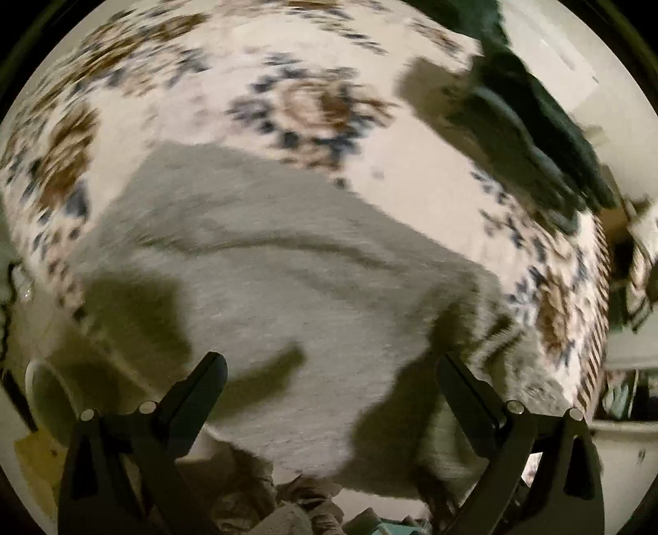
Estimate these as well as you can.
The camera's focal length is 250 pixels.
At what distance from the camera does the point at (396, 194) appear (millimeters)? approximately 261 millimeters
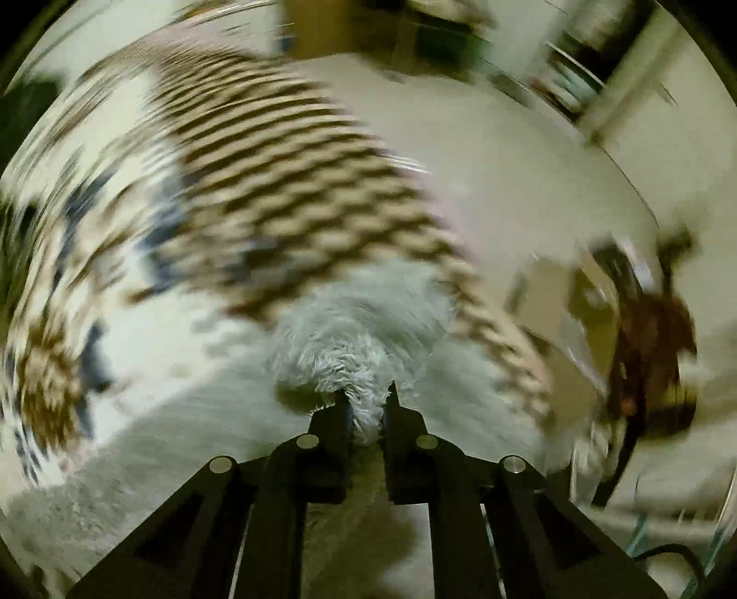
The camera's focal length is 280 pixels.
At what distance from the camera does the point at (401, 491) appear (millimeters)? approximately 60 millimeters
